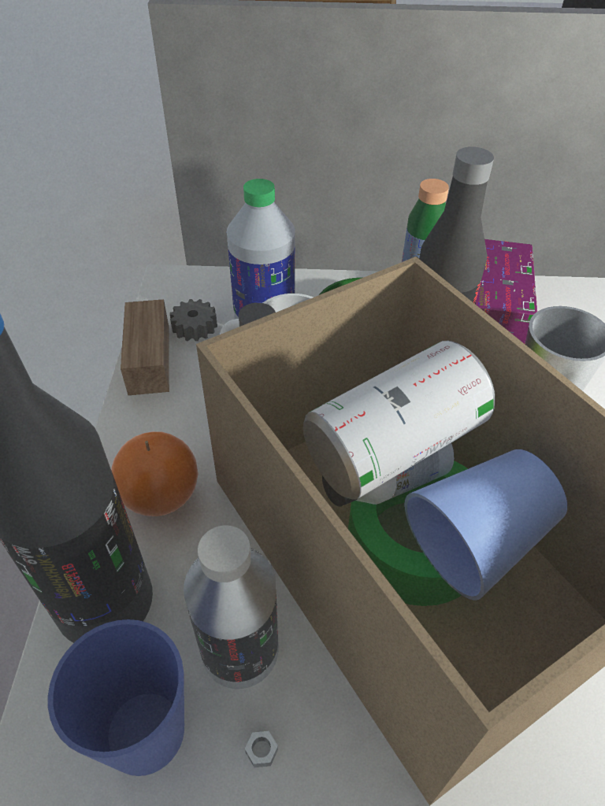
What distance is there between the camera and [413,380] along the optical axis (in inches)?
16.94

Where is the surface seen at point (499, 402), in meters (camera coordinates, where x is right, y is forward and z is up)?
(0.154, 0.508, 0.000)

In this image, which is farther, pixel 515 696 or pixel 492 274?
pixel 492 274

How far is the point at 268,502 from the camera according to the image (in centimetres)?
46.5

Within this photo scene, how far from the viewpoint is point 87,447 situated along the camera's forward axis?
36.6 cm

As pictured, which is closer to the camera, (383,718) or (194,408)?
(383,718)

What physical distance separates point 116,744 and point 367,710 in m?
0.17

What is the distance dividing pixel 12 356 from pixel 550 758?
1.393 feet

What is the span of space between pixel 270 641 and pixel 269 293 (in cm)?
36.4

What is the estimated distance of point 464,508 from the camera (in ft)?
1.37

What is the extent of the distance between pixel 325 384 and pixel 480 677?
26.2 centimetres

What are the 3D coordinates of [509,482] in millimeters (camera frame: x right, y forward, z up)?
(138, 432, -53)

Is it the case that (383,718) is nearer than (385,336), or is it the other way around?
(383,718)

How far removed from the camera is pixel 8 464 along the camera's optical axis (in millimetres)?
336

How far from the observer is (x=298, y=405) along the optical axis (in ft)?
1.88

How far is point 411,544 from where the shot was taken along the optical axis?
0.55m

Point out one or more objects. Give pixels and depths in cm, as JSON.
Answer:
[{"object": "bottle", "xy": [232, 608], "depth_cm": 38.5}, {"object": "gear", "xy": [193, 319], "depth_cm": 70.8}]

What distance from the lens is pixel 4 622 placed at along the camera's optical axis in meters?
1.15
